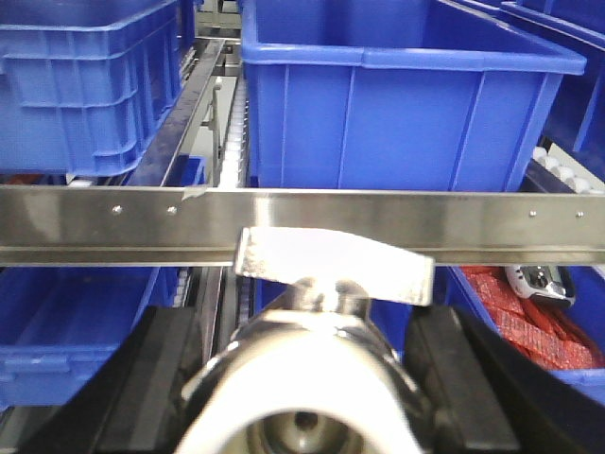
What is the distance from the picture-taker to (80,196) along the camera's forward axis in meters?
0.483

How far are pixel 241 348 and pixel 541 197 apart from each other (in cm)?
50.6

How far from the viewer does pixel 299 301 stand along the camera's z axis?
0.116 metres

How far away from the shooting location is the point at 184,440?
8.4 centimetres

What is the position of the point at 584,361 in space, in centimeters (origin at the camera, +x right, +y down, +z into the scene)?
(55.6, 29.9, 94.3)

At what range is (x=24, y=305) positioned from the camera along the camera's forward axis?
1.016 m

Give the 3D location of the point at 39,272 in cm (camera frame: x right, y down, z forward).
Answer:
(-57.6, 13.7, 104.9)

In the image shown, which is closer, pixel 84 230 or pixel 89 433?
pixel 89 433

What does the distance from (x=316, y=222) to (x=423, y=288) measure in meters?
0.403

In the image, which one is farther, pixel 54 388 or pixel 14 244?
pixel 54 388

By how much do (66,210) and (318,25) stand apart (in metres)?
0.621

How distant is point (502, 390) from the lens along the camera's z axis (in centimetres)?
8.7

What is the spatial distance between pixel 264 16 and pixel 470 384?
2.915 feet

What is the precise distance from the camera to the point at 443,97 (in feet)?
1.652

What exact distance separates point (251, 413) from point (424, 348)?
0.040m

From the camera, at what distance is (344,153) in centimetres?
51.2

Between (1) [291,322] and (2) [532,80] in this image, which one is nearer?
(1) [291,322]

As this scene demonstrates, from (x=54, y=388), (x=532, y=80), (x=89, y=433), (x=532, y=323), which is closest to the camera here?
(x=89, y=433)

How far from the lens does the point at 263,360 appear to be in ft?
0.295

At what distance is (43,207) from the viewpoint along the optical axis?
48.4 centimetres

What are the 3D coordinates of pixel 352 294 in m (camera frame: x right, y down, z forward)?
(0.012, 0.020, 0.115)

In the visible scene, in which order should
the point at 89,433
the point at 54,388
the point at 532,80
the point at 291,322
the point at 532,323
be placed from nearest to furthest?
the point at 89,433
the point at 291,322
the point at 532,80
the point at 54,388
the point at 532,323

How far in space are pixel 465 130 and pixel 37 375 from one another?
2.579ft
